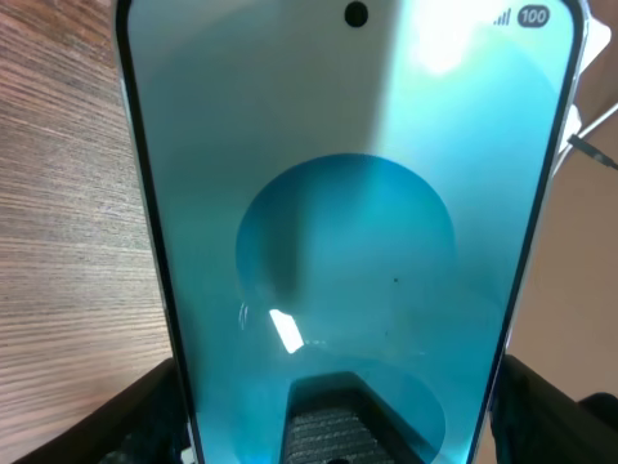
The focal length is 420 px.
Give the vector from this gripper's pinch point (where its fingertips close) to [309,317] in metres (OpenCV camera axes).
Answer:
(-0.006, -0.017, -0.010)

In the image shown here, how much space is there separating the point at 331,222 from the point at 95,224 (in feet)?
0.448

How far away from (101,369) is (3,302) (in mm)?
107

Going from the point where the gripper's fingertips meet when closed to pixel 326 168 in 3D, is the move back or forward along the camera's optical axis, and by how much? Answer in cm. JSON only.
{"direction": "back", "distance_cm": 2.2}

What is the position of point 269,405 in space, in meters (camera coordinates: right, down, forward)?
(-0.008, 0.038, 0.092)

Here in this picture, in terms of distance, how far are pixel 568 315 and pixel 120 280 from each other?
2.403ft

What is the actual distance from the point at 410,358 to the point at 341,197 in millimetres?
39

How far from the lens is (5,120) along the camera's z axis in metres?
0.127

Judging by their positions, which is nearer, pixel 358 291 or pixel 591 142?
pixel 358 291

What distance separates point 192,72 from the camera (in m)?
0.066

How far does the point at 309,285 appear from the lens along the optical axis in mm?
82

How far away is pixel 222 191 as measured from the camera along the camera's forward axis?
7.4 cm

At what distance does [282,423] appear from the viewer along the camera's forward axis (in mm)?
93

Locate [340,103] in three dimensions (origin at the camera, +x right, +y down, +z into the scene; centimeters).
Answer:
(0.5, -2.1, 6.9)

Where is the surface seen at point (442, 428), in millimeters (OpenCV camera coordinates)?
(31, 45, 93)

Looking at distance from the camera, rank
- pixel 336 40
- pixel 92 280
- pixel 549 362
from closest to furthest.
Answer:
1. pixel 336 40
2. pixel 92 280
3. pixel 549 362

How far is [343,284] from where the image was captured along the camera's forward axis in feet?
0.269

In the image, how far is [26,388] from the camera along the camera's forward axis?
0.774 ft

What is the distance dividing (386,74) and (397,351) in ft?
0.181

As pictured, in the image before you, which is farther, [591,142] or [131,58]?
[591,142]

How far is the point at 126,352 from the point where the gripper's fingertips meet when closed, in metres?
0.220

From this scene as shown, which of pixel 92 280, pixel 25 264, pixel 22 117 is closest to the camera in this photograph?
pixel 22 117

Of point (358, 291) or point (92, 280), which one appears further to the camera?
point (92, 280)

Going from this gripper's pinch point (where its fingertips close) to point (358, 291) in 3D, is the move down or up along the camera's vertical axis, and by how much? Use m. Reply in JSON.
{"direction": "up", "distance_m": 0.022}

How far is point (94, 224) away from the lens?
0.178 m

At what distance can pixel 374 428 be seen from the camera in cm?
8.9

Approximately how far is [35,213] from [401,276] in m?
0.139
